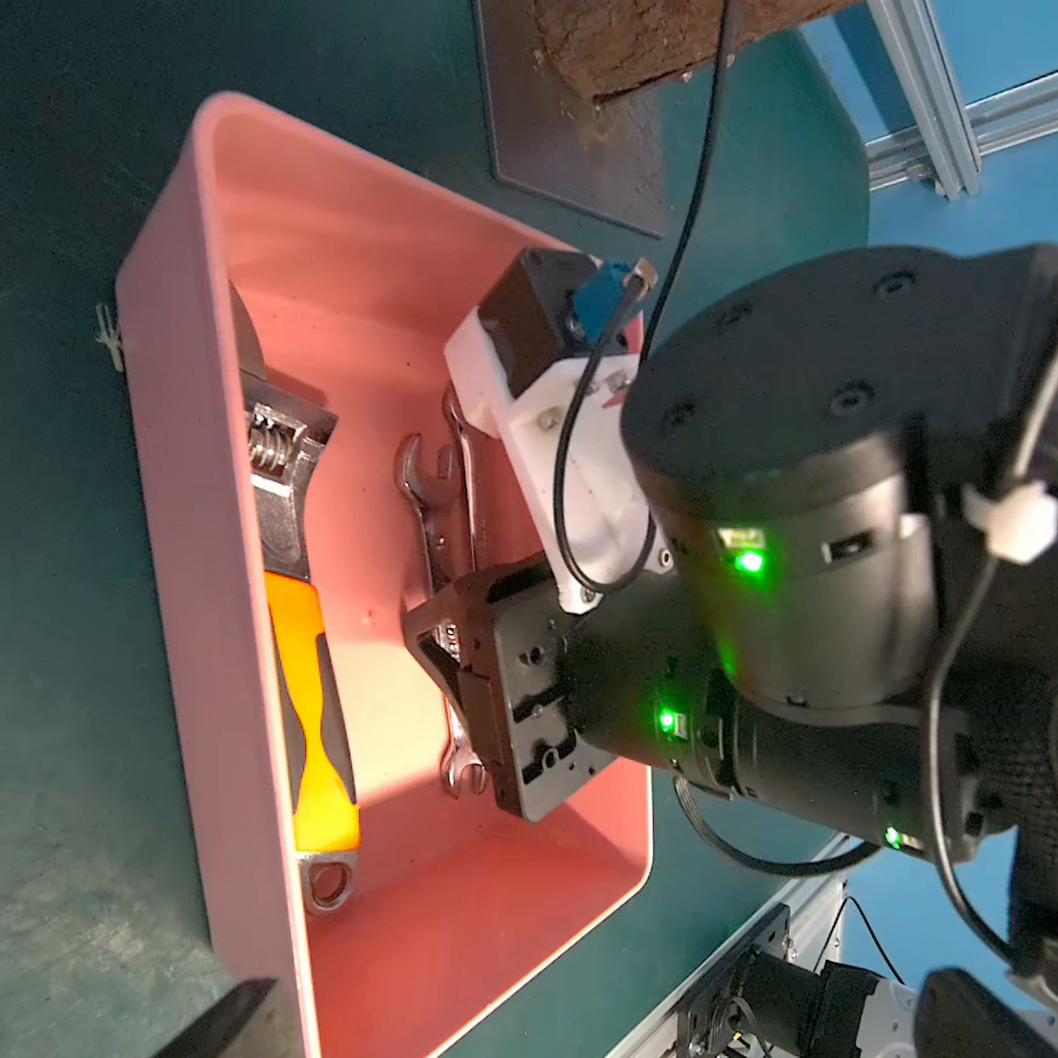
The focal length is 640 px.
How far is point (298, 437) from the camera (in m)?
0.209
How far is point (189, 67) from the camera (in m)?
0.190
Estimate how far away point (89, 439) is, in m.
0.179
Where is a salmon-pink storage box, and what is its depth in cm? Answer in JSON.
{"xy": [356, 255], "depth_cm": 19.6}
